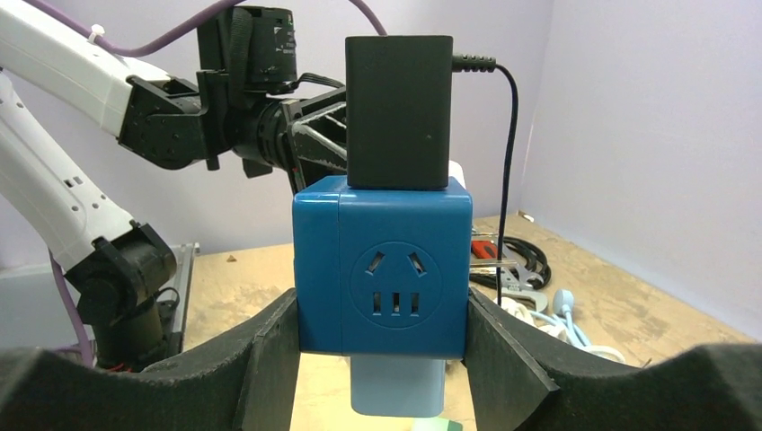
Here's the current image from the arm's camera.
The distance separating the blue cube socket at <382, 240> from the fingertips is 42 millimetres.
